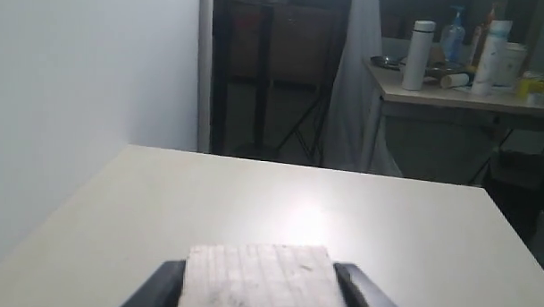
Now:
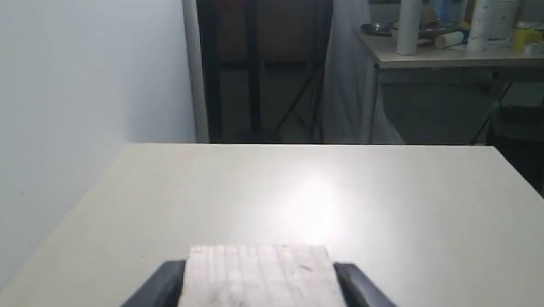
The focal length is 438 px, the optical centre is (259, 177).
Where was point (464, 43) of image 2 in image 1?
[469, 85]
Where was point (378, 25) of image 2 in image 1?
[387, 58]
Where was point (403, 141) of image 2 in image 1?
[400, 173]
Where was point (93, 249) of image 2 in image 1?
[82, 244]
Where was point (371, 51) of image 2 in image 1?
[377, 83]
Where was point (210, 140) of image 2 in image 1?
[211, 152]
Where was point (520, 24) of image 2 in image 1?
[526, 73]
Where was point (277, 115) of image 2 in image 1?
[280, 133]
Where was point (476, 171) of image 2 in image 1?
[465, 211]
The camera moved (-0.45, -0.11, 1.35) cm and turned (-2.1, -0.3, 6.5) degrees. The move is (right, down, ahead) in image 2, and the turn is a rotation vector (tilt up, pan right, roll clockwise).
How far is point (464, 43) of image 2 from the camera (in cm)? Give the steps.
In image 1: (469, 85)
Lens distortion: small
With the camera's turn undone = (469, 85) rotated by (2.1, 0.3, -6.5) degrees = (461, 44)
Shift in x = 461 - 464 = -3 px, too small to triangulate
Depth by eye: about 161.7 cm
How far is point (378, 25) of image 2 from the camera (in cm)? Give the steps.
In image 1: (387, 58)
Lens distortion: small
With the camera's turn undone = (387, 58) rotated by (2.1, 0.3, -6.5) degrees = (376, 26)
Shift in x = 376 - 378 = -2 px, too small to triangulate
Depth by eye: about 191.5 cm
